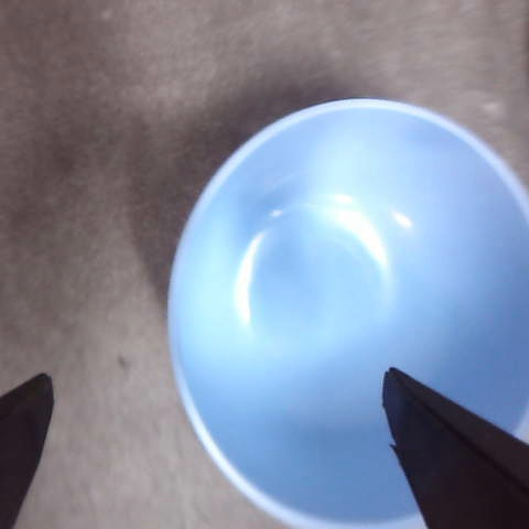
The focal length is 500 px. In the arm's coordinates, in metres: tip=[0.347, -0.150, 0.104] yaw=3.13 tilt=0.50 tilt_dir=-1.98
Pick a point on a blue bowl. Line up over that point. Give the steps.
Blue bowl: pixel (364, 241)
Going straight down, the gripper lands at: (200, 370)
Gap right in the picture ≈ 0.074 m
Gap up in the picture ≈ 0.048 m
Picture right, in the arm's axes = (cos(yaw), sin(yaw)) = (cos(3.13), sin(3.13)) = (-1.000, 0.012)
Picture up, in the arm's axes = (-sin(yaw), cos(yaw)) = (-0.012, -1.000)
Move = gap right * picture right + gap up * picture up = 0.074 * (-1.000, 0.012) + 0.048 * (-0.012, -1.000) = (-0.075, -0.047) m
Goal = tip + move = (0.347, -0.150) + (-0.075, -0.047) = (0.272, -0.197) m
Length of the move = sqrt((-0.075)^2 + (-0.047)^2) = 0.089 m
Lined up to begin with (within 0.02 m)? 0.089 >= 0.02, so no
